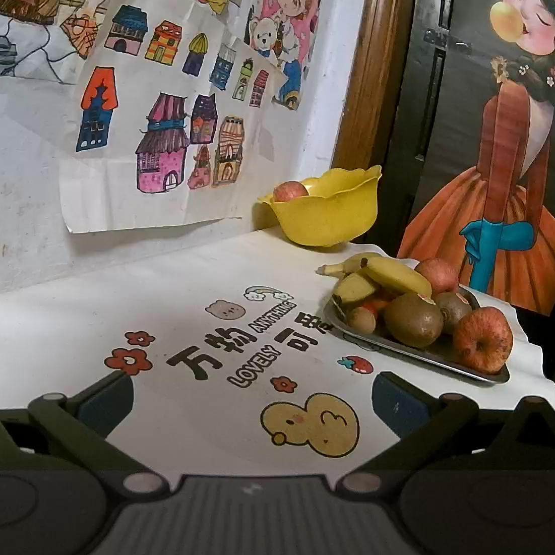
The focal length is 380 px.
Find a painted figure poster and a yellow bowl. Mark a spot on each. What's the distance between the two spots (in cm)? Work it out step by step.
Painted figure poster: pixel (502, 212), depth: about 85.2 cm
Yellow bowl: pixel (337, 210), depth: about 53.7 cm
Difference across the image: about 57.2 cm
Depth difference = 85.2 - 53.7 = 31.5 cm
Total distance = sqrt(difference across the image^2 + depth difference^2) = sqrt(57.2^2 + 31.5^2) = 65.3 cm
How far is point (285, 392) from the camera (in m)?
0.239
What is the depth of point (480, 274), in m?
0.921
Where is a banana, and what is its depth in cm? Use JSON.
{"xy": [388, 271], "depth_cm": 35.2}
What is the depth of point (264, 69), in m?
0.492
